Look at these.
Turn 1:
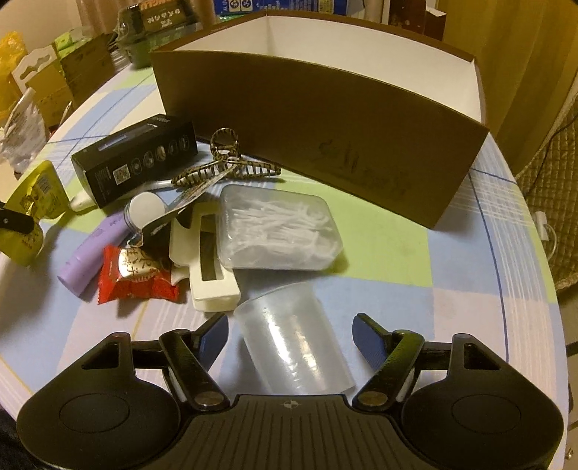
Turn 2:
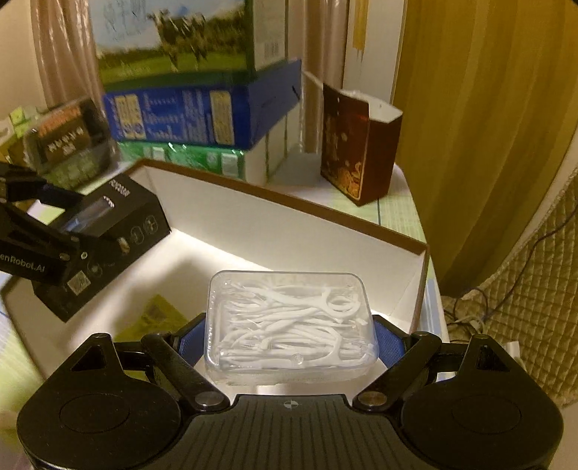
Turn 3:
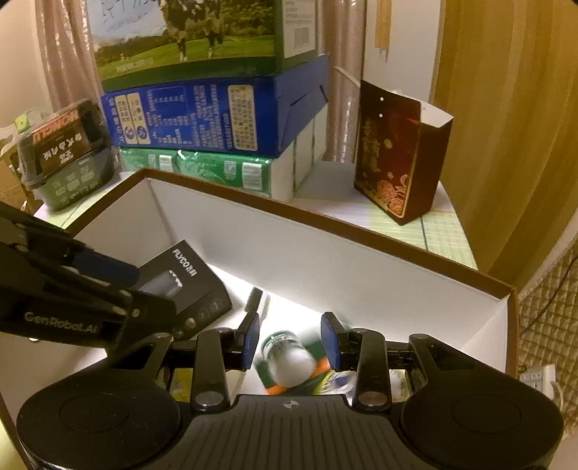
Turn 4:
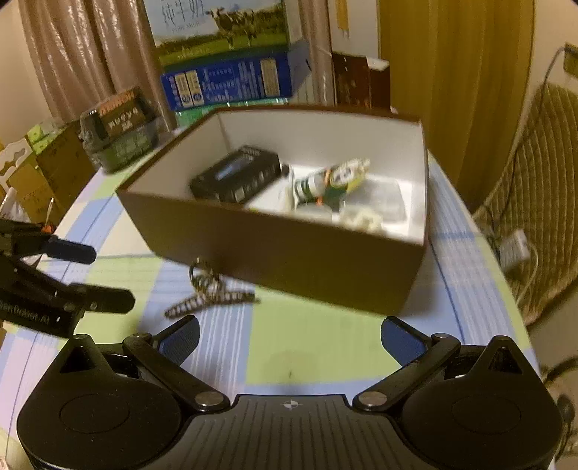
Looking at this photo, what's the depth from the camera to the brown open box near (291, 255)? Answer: about 24.8 centimetres
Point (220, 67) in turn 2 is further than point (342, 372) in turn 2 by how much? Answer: about 18.2 centimetres
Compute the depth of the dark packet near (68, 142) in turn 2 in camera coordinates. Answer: about 39.5 centimetres
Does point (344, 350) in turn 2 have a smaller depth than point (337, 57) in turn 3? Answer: yes
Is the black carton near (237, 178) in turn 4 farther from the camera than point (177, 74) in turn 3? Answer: yes
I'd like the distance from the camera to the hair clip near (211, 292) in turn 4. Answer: about 31.0 centimetres
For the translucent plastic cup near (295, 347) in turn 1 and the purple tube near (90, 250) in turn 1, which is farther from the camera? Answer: the purple tube
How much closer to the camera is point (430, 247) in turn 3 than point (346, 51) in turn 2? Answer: 62.4 centimetres
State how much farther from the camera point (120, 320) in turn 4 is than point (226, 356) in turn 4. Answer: about 4.2 centimetres
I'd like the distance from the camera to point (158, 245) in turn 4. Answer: about 34.2 centimetres
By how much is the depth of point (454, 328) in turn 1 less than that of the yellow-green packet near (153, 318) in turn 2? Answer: 9.5 centimetres
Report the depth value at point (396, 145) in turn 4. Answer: about 37.5 centimetres
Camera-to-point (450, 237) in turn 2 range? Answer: about 65.8 centimetres
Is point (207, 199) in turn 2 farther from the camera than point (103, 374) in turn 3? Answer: yes
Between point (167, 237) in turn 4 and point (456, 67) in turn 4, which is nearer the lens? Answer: point (167, 237) in turn 4
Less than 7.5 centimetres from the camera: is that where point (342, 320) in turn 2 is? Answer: no
